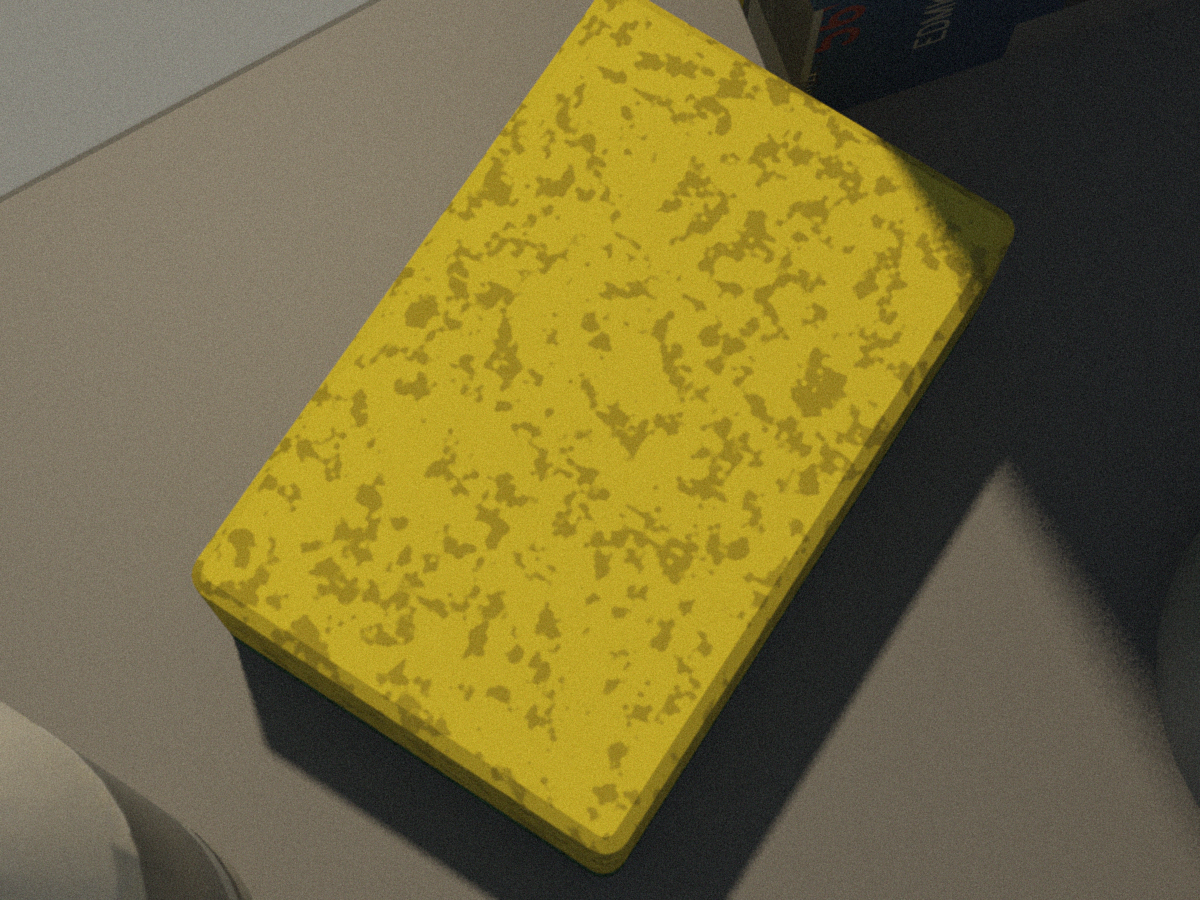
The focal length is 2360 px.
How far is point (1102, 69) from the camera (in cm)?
39.0
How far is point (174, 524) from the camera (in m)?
0.369
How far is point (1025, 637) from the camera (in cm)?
36.4
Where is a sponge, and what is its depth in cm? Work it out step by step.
Position in the image: (604, 427)
Endpoints: (391, 742), (806, 94)
Apparent size = √((806 − 391)² + (742 − 94)²) = 769 px
Actual size ≈ 11.3 cm
Distance = focal length × actual size ÷ apparent size = 2360 × 11.3 ÷ 769 = 34.7 cm
